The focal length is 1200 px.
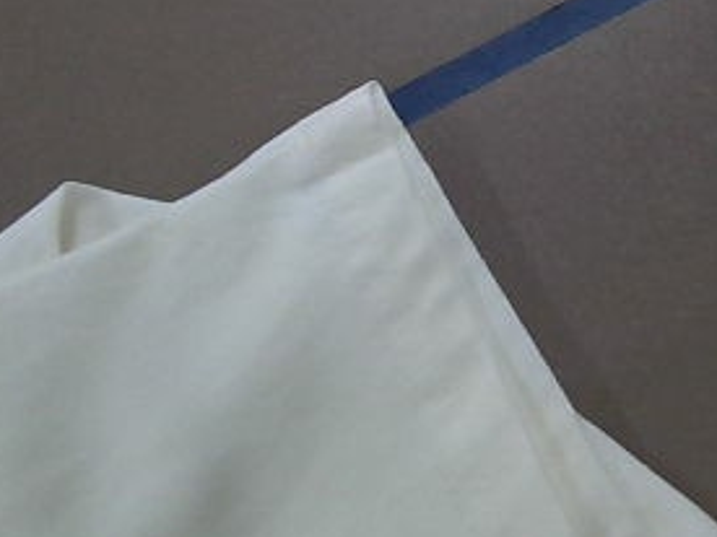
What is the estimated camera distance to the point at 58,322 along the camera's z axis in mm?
282

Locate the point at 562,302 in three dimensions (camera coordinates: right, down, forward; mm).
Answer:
(44, 7, 257)

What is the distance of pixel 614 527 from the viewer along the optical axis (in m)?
0.238

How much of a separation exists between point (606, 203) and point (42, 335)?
129mm

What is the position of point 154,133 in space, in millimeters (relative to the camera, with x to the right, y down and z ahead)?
(-48, -32, 293)

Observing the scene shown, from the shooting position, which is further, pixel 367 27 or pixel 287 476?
pixel 367 27

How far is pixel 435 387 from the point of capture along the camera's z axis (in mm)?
256

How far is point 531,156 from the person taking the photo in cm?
27.0

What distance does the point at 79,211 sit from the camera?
0.290m

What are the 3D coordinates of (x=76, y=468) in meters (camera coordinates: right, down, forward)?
(-0.059, 0.042, 0.270)

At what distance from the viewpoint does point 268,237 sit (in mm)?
275

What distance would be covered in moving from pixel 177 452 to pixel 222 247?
45mm

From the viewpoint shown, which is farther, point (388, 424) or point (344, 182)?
point (344, 182)

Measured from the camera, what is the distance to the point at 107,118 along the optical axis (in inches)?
11.76

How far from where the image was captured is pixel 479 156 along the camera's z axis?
27.3 centimetres

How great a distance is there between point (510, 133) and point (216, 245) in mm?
71

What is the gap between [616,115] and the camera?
26.8 cm

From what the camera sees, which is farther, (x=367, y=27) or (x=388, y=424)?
(x=367, y=27)

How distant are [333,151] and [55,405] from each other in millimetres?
81

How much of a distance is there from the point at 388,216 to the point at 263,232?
1.11 inches

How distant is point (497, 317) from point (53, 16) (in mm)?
143
